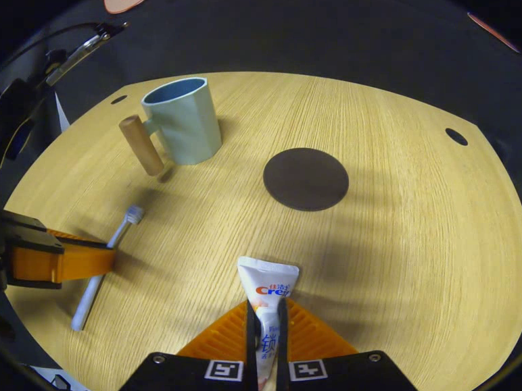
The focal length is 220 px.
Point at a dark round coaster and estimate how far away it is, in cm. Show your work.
Pixel: (306, 179)
Edges: (263, 179), (349, 179)
Size in the image = 349 - 263 = 86 px
Real size ≈ 8.2 cm
Distance = focal length * real size / size in the image = 220 * 8.2 / 86 = 21.0 cm
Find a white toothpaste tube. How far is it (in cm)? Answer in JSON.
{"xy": [268, 281], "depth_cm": 13.8}
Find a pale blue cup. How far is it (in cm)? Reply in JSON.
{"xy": [184, 129], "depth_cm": 17.5}
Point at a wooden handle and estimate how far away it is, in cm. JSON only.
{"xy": [141, 145], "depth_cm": 15.6}
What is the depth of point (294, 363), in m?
0.065
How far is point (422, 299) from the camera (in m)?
0.129
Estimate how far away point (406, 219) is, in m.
0.169
